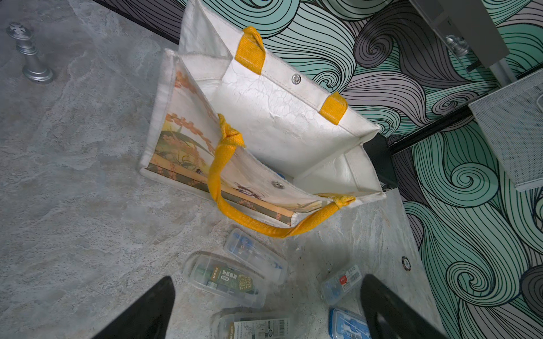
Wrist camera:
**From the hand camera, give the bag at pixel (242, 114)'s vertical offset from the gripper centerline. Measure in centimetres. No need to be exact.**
In the end effector frame, the vertical misalignment between the approach axis and the bag is 3 centimetres up.

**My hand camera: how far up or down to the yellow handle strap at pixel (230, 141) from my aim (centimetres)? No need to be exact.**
The end-effector-frame vertical offset from the gripper line to the yellow handle strap at pixel (230, 141) comes out to 4 centimetres up.

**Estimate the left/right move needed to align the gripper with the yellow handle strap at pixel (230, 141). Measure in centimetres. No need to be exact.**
Relative to the jaws, the side-to-side position of the yellow handle strap at pixel (230, 141) is 3 centimetres left.

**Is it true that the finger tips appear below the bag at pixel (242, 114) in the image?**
Yes.

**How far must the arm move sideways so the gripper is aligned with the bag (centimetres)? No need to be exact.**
The sideways correction needed to align the end effector with the bag is 4 centimetres left.

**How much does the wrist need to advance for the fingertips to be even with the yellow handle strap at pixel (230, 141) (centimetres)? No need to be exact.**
Counting only the direction the gripper points, the yellow handle strap at pixel (230, 141) is ahead of the jaw tips by 10 centimetres.

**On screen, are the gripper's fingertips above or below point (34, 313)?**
In the image, the gripper's fingertips are above point (34, 313).

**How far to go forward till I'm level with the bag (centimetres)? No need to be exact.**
Along the gripper's pointing direction, the bag lies ahead of the fingertips by 25 centimetres.

